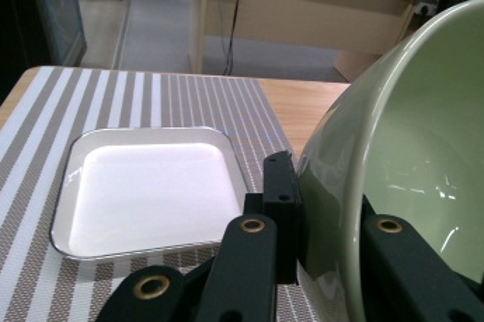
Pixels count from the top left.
> Grasp planning: width of the tray?
Approx. 0.151 metres.
> Tell which is farther away: the tray or the placemat.
The tray.
> distance from camera to the bowl?
Approx. 0.124 metres.
